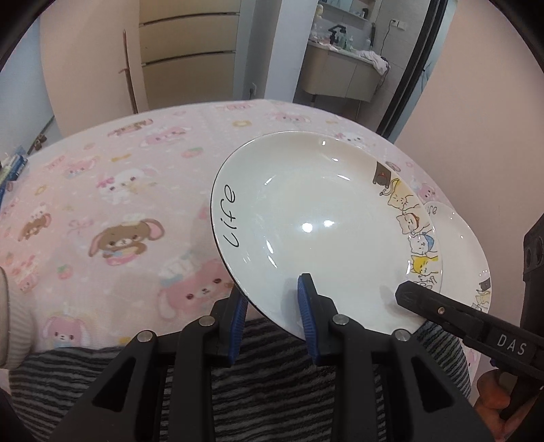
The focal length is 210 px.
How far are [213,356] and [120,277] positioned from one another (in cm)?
15.9

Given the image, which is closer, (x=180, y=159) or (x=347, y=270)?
(x=347, y=270)

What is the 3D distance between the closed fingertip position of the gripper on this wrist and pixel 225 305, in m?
0.045

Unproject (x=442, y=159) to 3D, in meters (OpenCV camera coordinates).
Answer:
(0.451, -0.176, 0.388)

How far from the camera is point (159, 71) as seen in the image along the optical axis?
74.9cm

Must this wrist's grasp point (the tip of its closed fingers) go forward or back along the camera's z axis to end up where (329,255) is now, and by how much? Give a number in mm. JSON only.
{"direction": "forward", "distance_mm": 28}

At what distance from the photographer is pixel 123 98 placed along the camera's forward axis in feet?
3.091

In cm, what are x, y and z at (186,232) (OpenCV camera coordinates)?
(-8.6, 0.5, 20.3)

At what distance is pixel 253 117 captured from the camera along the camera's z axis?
1.160 feet

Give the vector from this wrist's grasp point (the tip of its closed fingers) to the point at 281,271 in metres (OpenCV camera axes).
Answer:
(0.007, -0.005, 0.007)

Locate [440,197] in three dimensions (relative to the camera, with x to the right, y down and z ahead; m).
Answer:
(0.356, -0.062, 0.328)

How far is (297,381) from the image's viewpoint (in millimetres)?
114

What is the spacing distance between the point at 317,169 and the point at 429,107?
1.626ft

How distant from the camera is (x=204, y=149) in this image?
0.281 m

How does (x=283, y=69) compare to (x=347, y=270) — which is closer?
(x=347, y=270)

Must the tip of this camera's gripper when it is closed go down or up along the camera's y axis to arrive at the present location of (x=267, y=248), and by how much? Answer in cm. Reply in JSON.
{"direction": "up", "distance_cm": 2.0}

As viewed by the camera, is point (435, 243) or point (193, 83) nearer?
point (435, 243)

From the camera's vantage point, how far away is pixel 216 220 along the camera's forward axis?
4.87 inches

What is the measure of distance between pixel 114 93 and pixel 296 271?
1597 mm

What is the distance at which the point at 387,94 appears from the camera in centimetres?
145.0

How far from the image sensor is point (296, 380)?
115mm

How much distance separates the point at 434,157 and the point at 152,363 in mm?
647

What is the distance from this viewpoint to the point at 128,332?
0.135 metres

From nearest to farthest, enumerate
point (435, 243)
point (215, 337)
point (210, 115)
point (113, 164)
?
1. point (215, 337)
2. point (435, 243)
3. point (113, 164)
4. point (210, 115)

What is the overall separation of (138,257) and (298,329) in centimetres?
16.6

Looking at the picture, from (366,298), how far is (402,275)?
0.149 ft

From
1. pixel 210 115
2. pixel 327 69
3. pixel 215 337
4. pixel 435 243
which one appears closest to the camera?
pixel 215 337
